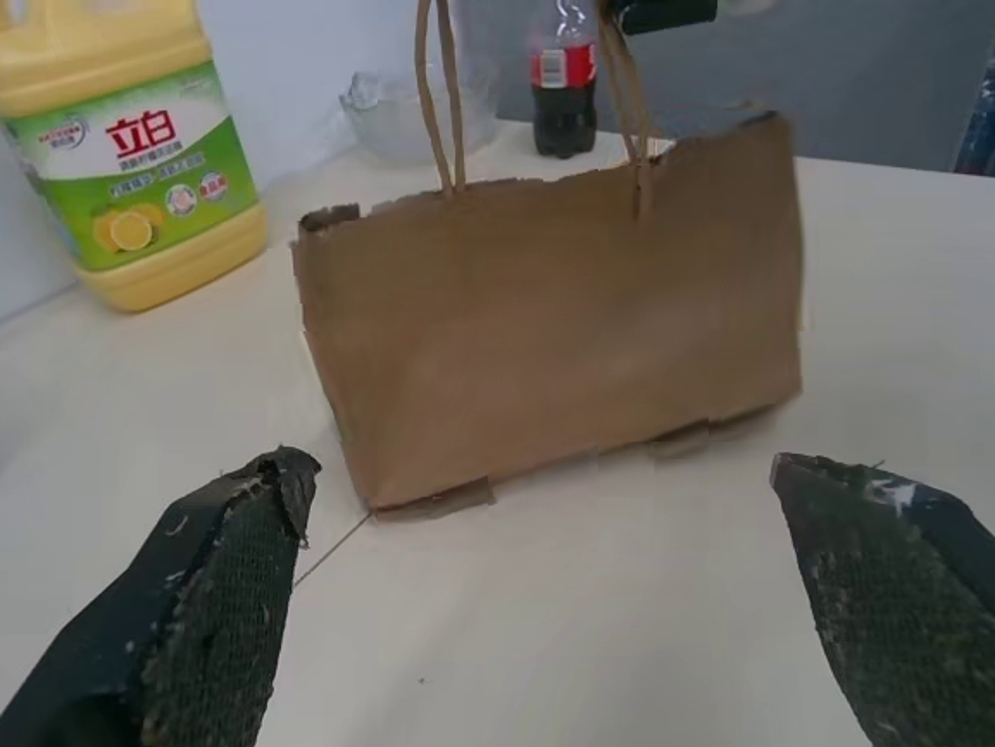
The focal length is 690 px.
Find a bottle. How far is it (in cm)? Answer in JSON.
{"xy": [106, 104], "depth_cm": 45.1}
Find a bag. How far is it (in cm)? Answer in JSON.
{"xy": [500, 328], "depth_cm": 28.1}
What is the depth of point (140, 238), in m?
0.502
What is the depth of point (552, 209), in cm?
25.9
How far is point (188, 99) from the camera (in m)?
0.487
